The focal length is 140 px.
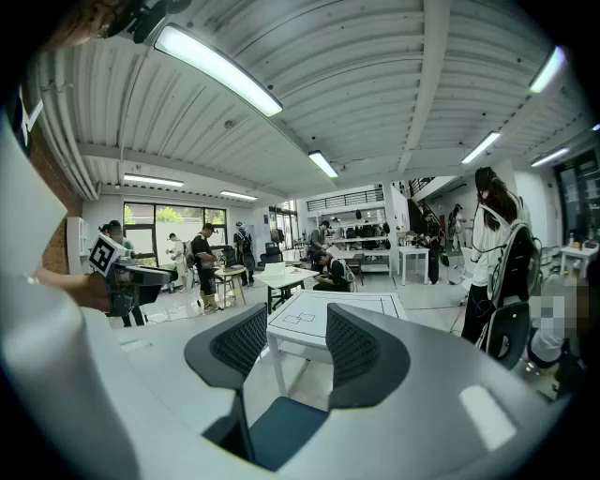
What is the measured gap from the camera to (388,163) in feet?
9.25

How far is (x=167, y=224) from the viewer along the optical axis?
142.20 inches

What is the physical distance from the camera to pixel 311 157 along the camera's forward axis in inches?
81.14

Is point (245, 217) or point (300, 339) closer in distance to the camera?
point (300, 339)

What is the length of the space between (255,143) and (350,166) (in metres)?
2.19

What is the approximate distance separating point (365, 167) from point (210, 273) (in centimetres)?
403.1

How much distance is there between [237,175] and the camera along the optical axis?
313.2 cm

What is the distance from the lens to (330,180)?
346.7cm

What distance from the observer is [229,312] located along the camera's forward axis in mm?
2261

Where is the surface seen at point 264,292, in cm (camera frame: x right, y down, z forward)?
(-77.1, 124.8, 309.0)

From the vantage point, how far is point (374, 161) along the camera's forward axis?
278.9cm

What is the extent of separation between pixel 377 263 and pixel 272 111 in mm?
4082

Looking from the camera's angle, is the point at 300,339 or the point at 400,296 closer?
the point at 300,339

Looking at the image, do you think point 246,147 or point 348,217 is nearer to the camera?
point 246,147

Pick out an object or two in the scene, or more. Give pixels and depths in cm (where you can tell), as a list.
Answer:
- seat (277, 427)
- table (315, 306): 91.1 cm

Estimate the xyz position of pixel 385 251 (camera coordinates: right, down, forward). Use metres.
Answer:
(2.203, 0.334, 3.256)

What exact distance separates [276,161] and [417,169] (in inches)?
138.18

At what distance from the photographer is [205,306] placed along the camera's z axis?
235.3 cm
